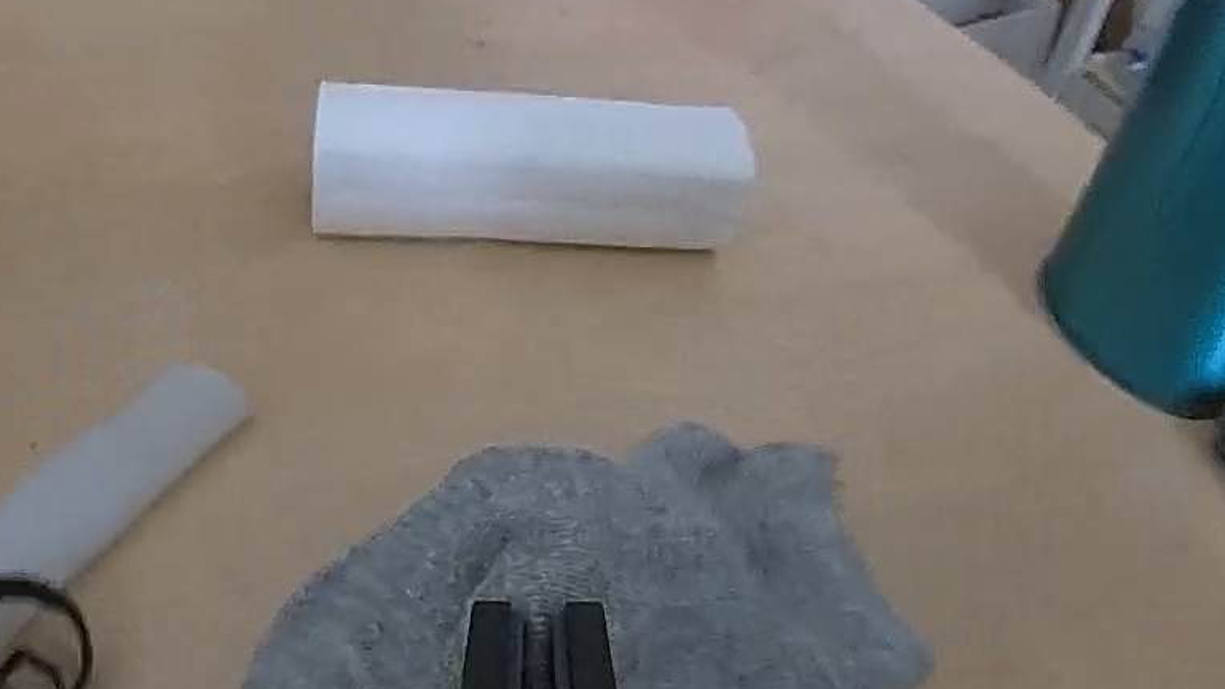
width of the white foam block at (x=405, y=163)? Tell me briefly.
roughly 3.9 centimeters
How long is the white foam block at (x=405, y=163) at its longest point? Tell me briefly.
close to 11.3 centimeters
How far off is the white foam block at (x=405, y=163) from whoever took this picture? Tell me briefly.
Depth: 23.6 centimeters.
